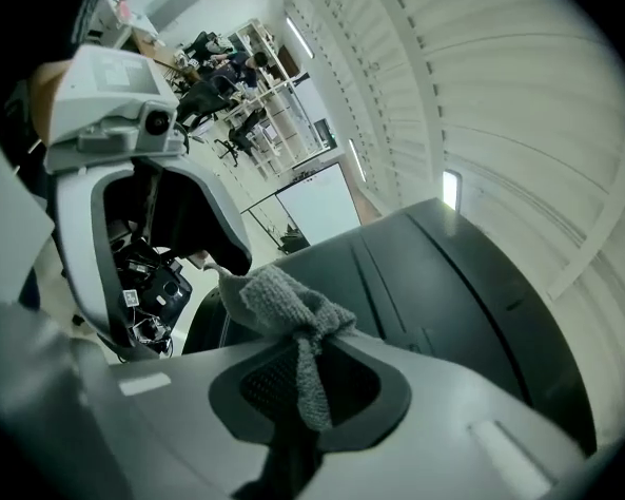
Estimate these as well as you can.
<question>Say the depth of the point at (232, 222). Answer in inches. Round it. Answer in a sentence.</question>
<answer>The depth of the point at (232, 222) is 4 in.</answer>
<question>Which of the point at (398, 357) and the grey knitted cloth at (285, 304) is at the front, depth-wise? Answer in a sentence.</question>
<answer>From the camera's viewpoint, the closer of the point at (398, 357) and the grey knitted cloth at (285, 304) is the point at (398, 357).</answer>
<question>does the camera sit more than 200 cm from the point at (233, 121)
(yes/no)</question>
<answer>Yes.</answer>
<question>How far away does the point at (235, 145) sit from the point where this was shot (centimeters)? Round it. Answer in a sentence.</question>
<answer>Seen from the camera, the point at (235, 145) lies at a depth of 264 cm.</answer>
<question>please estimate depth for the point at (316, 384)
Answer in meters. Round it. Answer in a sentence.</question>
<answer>The distance between the lens and the point at (316, 384) is 0.09 m.</answer>
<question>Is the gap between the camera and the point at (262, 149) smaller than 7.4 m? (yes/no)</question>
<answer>Yes.</answer>
